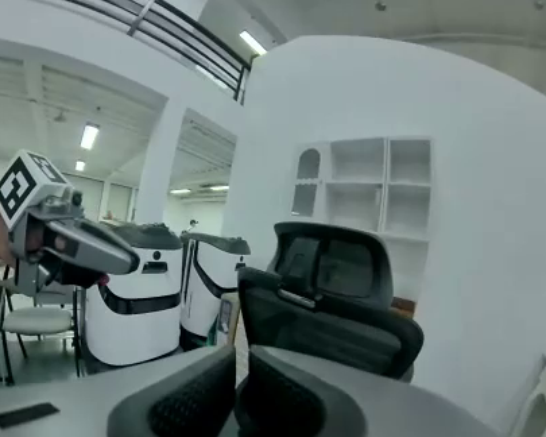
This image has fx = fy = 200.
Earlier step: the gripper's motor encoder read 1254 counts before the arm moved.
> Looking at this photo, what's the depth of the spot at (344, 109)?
About 1.71 m.
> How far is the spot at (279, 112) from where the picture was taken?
About 2.17 m.
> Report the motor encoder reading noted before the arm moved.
1254 counts
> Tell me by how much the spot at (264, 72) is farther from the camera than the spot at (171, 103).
About 0.69 m.
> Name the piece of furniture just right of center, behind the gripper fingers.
It is a black office chair with a headrest.
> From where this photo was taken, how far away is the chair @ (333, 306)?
About 0.41 m.
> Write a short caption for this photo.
Gripper view of a bright white indoor space
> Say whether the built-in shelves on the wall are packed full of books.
No, they look empty.
